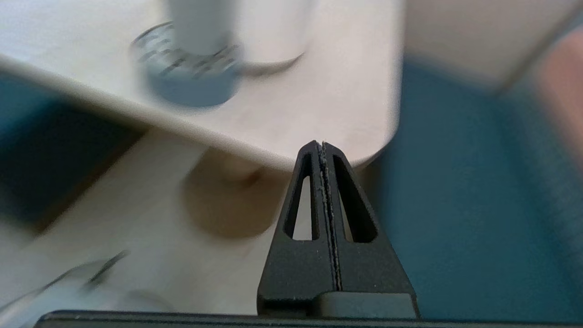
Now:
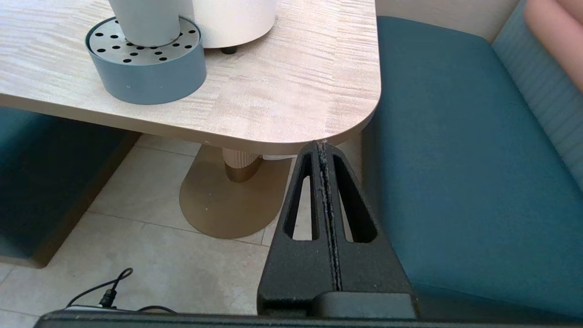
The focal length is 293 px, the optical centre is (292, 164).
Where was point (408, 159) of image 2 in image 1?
[409, 191]
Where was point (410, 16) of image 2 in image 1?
[431, 54]
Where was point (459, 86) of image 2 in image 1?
[468, 129]
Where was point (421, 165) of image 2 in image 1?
[421, 198]
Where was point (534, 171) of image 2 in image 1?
[527, 223]
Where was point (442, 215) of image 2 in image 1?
[434, 250]
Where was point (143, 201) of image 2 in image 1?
[147, 188]
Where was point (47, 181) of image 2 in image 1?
[62, 154]
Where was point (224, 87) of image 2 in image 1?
[254, 100]
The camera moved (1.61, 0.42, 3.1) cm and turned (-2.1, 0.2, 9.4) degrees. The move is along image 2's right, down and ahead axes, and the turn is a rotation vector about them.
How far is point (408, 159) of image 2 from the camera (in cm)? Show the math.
Match in image 1: (409, 191)
Lens distortion: small
With the camera's turn undone = (409, 191) rotated by (2.1, -0.2, -9.4) degrees = (410, 161)
Parallax in x = 410 − 408 = 2 px, too small to triangulate
Depth ≈ 71.0 cm
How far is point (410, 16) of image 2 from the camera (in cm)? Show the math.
Match in image 1: (431, 54)
Lens distortion: small
With the camera's turn undone = (431, 54) rotated by (2.1, -0.2, -9.4) degrees = (411, 20)
Parallax in y = 20 − 16 = 4 px, too small to triangulate
Depth ≈ 132.2 cm
